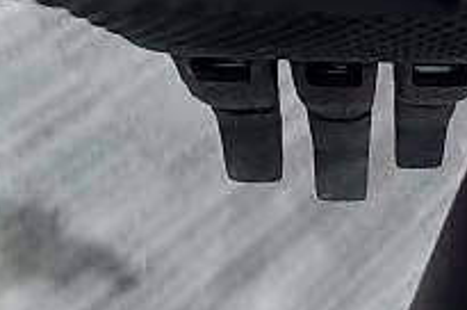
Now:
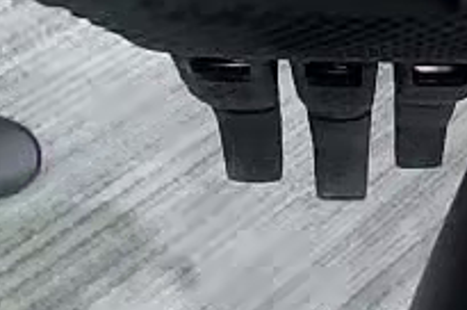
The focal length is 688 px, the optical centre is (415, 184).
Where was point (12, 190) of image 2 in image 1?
out of view
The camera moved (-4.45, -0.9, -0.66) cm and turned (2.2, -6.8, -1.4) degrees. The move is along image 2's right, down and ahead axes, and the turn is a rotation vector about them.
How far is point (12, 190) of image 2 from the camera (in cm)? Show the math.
Same point in image 1: out of view, so can't triangulate
Estimated depth ~ 53.8 cm
